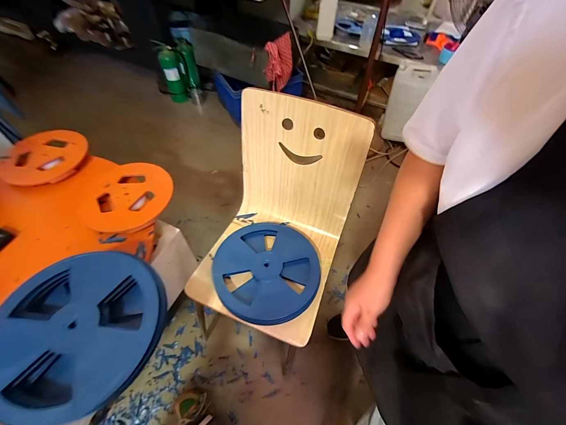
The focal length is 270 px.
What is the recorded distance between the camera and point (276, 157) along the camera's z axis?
32.79 inches

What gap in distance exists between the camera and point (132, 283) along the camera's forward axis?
0.60 m

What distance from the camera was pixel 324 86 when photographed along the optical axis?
1.91m

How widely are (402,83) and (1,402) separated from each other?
1.83m

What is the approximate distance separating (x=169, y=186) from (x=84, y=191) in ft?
0.93

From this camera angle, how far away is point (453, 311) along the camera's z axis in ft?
1.32

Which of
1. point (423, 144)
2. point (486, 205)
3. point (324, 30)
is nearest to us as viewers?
point (486, 205)

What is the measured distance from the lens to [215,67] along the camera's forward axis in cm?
163.1

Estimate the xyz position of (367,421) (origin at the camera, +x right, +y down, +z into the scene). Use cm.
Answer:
(24.5, 60.4, 77.0)

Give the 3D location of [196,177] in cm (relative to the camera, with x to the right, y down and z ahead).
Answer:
(-48.2, -19.7, 147.7)

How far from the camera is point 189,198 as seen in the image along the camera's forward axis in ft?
4.61

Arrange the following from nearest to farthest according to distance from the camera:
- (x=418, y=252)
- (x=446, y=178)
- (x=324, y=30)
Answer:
1. (x=446, y=178)
2. (x=418, y=252)
3. (x=324, y=30)

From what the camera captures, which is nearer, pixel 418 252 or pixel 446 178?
pixel 446 178

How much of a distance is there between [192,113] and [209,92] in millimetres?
241

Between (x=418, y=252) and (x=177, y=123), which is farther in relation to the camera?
(x=177, y=123)

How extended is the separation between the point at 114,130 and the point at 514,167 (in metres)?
1.80

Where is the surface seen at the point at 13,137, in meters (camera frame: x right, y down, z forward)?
(-1.112, -0.309, 1.098)

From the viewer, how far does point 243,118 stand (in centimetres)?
75.4

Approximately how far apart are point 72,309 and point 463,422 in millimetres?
765

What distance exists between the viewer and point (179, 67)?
177.4 cm

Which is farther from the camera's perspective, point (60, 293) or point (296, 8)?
point (296, 8)

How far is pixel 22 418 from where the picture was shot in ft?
1.45

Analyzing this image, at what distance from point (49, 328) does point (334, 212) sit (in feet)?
2.43
